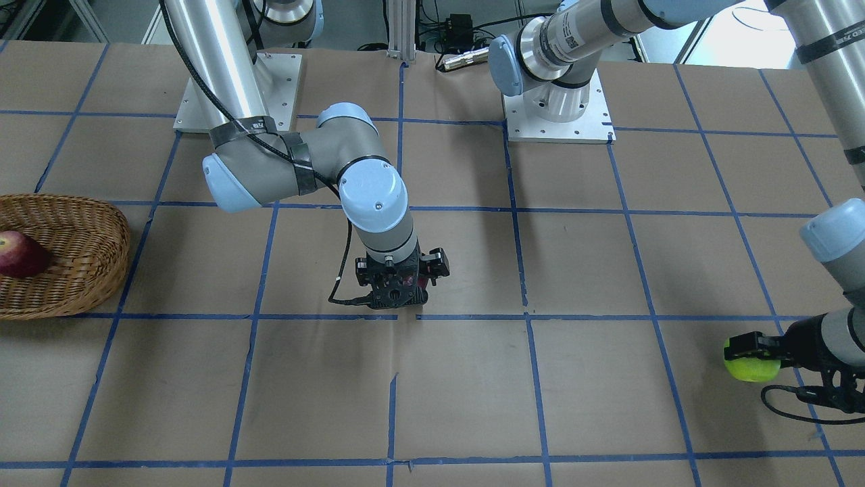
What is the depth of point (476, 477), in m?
0.727
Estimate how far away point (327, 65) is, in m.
1.166
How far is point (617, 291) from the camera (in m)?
0.901
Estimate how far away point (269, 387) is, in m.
0.782
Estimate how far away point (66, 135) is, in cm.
103.1
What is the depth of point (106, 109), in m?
1.064
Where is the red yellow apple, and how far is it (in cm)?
(21, 257), 79.9 cm
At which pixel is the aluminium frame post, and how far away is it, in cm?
(401, 13), 108.9 cm
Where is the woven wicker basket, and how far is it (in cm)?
(88, 240), 88.5 cm
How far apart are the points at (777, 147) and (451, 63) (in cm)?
79.6
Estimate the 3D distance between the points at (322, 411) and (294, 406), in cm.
4.7
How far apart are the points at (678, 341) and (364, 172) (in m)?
0.663
